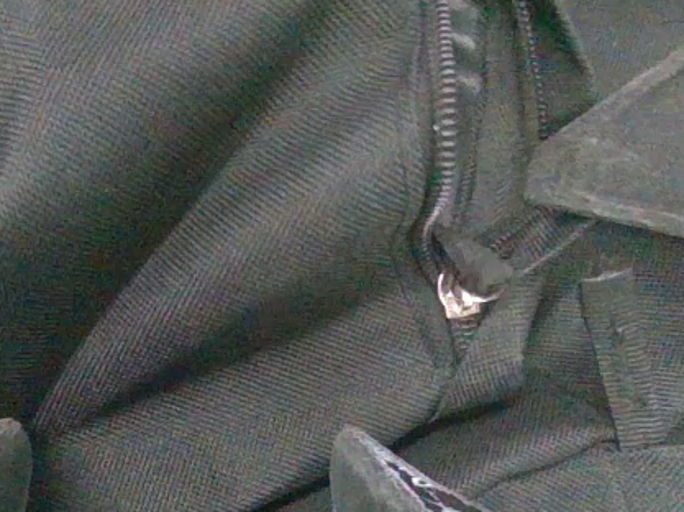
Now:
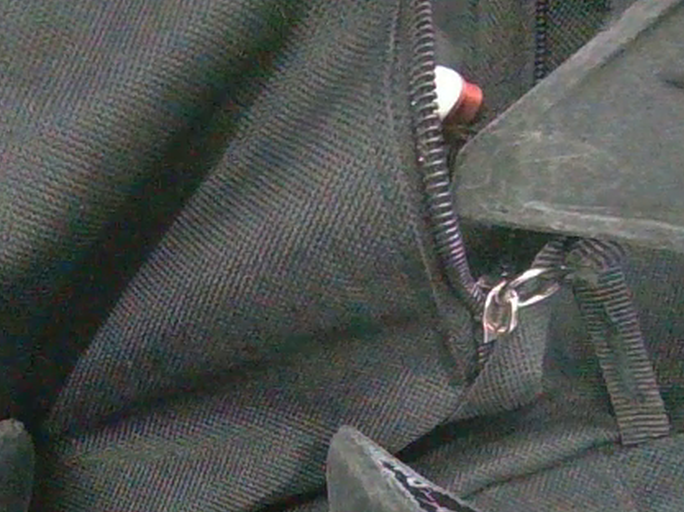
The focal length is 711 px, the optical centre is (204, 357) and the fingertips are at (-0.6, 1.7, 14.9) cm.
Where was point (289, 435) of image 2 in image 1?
[287, 432]
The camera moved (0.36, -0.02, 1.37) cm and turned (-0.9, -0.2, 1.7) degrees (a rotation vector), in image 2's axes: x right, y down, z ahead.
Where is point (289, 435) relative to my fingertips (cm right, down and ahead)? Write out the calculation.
Match in image 1: (287, 432)
Lens distortion: too large to triangulate
Depth ≈ 13.8 cm
Right of the camera = (x - centre x) * depth / focal length = (289 - 204) * 13.8 / 711 = 1.6 cm
Down from the camera = (y - centre y) * depth / focal length = (435 - 357) * 13.8 / 711 = 1.5 cm
From the fingertips = (right, down, depth) - fingertips = (1.6, 1.5, 13.8) - (-0.6, 1.7, 14.9) = (2.2, -0.2, -1.1) cm
Would closing now pinch that exact spot? maybe
